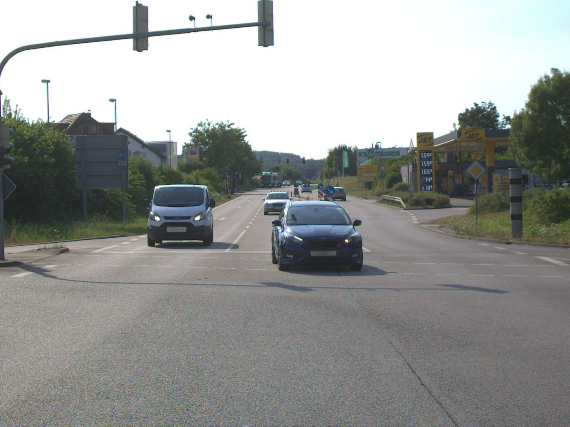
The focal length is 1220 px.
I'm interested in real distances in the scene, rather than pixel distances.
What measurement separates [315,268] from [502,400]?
670 inches

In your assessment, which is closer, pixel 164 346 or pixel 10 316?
pixel 164 346

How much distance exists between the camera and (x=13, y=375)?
35.0 ft

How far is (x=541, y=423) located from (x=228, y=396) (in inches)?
96.9

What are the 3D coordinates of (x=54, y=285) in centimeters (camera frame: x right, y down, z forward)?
(-405, 125, 2149)

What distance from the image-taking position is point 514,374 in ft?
35.7

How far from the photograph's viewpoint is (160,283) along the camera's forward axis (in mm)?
21720

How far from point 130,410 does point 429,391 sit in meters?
2.46

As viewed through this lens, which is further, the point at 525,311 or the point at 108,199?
the point at 108,199

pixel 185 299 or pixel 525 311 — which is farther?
pixel 185 299

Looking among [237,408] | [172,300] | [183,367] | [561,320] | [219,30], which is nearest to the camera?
[237,408]

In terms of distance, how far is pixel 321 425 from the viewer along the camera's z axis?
8.41 metres

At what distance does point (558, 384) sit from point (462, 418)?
1925 mm

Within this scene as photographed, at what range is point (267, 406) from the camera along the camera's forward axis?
9.24m

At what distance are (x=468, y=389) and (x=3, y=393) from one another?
375 cm

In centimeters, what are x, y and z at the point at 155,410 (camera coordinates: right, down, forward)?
(-95, 144, 896)

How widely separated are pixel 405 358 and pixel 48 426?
15.2ft

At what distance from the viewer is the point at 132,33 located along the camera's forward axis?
3034 cm

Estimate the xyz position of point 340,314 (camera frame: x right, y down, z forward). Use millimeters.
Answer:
(741, 1348, 16465)

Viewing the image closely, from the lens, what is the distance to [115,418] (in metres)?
8.53

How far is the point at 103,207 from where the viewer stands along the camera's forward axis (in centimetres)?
6501

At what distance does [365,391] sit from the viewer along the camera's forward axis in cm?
993

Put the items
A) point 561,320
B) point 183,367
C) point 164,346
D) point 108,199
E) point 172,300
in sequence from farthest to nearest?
point 108,199 → point 172,300 → point 561,320 → point 164,346 → point 183,367
